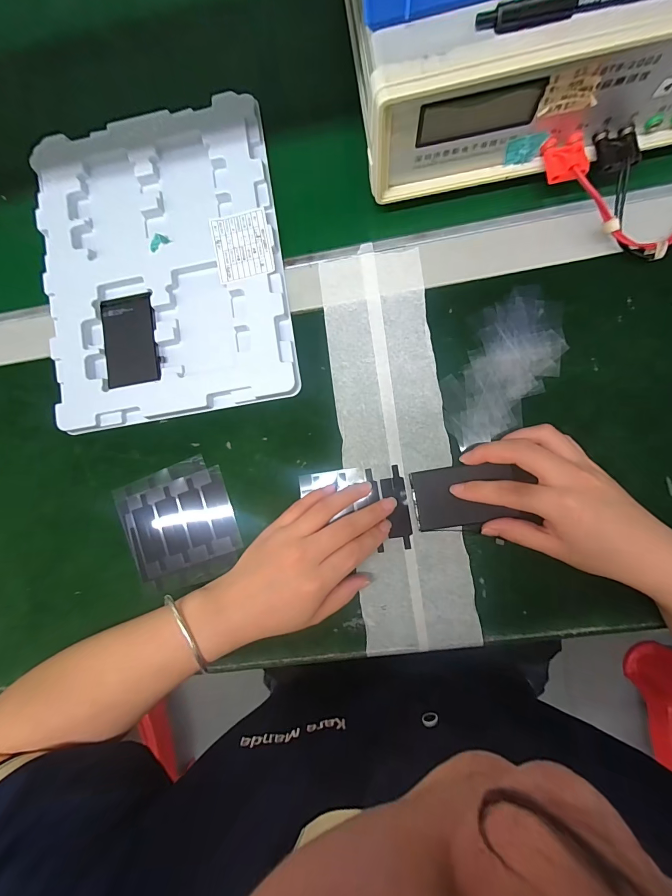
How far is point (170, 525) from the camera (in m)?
0.311
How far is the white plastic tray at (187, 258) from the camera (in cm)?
32.0
